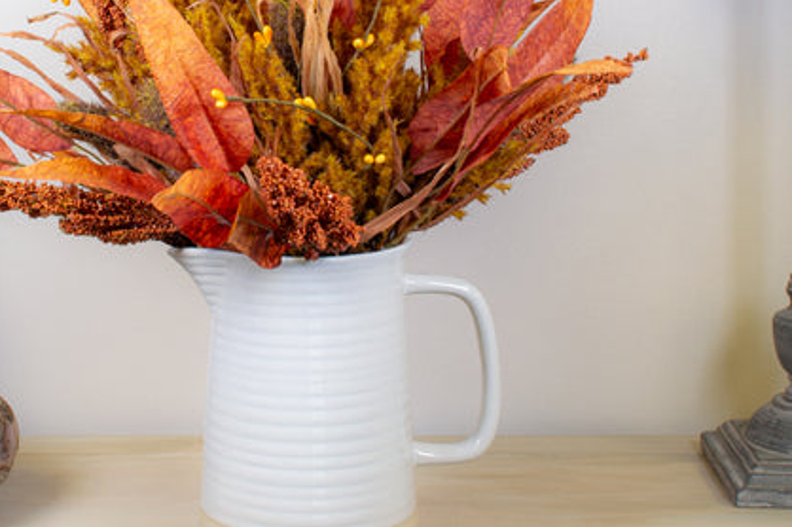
If you measured the pitcher handle with a tape, what would you get along its longest side, in cm?
11.5cm.

